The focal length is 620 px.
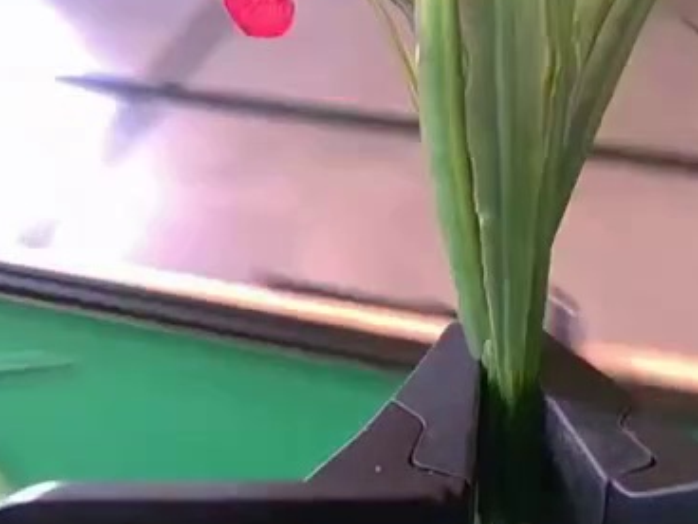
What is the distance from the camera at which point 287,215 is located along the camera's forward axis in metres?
1.690

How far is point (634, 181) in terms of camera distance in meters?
1.596

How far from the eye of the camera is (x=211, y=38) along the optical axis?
2.237 meters

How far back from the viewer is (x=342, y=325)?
0.437m

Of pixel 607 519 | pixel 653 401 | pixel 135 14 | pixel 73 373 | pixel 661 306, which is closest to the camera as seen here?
pixel 607 519

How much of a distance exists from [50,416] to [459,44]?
44.4cm

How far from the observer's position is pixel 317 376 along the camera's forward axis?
431 mm

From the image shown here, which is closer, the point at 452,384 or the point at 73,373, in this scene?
the point at 452,384

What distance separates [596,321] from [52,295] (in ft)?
3.901

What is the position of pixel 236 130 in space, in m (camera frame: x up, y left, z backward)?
(0.400, 0.332, -1.934)

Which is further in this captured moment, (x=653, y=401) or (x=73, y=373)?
(x=73, y=373)

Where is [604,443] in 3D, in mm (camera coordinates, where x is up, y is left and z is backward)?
(-19, -27, -62)

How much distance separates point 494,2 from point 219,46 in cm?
227.6

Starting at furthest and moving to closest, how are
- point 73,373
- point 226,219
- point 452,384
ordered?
point 226,219 > point 73,373 > point 452,384

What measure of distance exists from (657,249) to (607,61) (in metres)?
1.538

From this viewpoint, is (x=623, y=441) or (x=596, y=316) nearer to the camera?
(x=623, y=441)

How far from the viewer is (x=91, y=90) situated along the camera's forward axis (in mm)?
2176

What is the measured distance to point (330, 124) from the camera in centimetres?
187.7

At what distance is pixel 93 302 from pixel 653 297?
1274 mm

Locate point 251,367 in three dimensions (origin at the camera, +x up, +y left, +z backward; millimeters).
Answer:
(-73, 65, -445)

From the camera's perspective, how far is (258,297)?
465 millimetres

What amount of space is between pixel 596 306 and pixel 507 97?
1.433 metres

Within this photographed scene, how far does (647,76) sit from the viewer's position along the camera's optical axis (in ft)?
5.884
